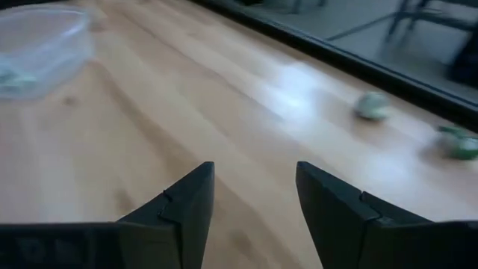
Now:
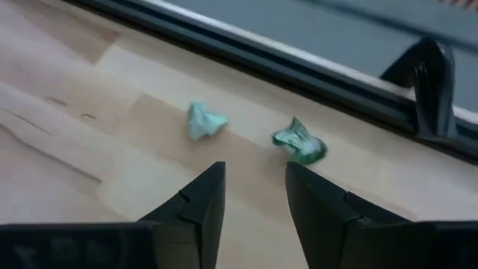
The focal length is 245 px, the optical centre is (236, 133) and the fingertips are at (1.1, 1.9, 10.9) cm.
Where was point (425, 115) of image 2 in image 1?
out of view
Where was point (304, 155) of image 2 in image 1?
[460, 151]
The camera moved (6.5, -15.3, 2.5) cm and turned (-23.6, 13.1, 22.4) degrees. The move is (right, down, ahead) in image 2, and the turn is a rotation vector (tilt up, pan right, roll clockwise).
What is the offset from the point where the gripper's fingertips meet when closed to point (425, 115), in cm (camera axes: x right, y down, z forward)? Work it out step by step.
Same point in image 1: out of view, so can't triangulate
Depth ≈ 16.8 cm
Right of the camera ≈ 13.2 cm
Down from the camera ≈ -1.2 cm
Offset = (right, down, depth) − fingertips = (13.2, -1.2, 16.8) − (1.1, 1.9, 10.9) = (12.1, -3.1, 5.9) cm
Would closing now pinch that exact spot? no
